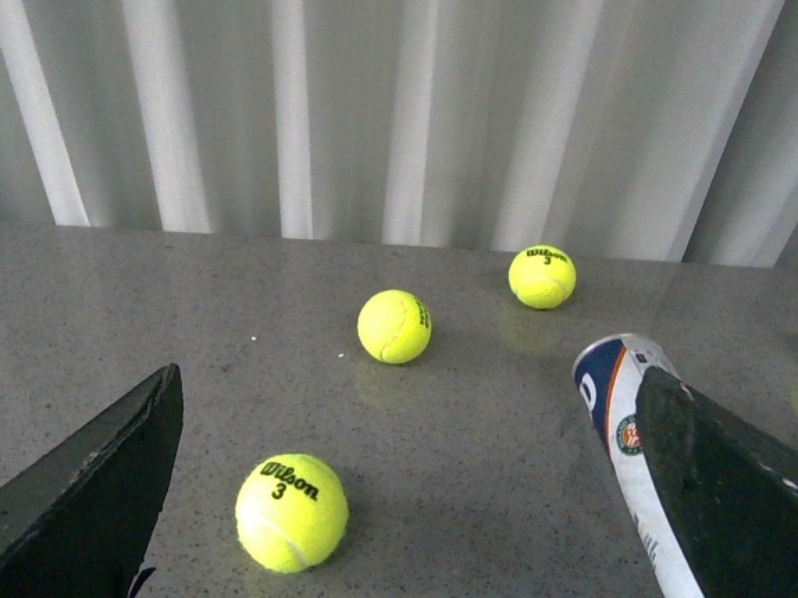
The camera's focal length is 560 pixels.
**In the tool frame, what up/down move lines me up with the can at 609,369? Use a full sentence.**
The up/down move of the end effector in its own frame that lines it up with the can at 609,369 is 19.0 centimeters down.

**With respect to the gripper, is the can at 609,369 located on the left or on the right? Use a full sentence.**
Relative to the end effector, the can at 609,369 falls on the right.

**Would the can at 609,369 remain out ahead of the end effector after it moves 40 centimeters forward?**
Nope

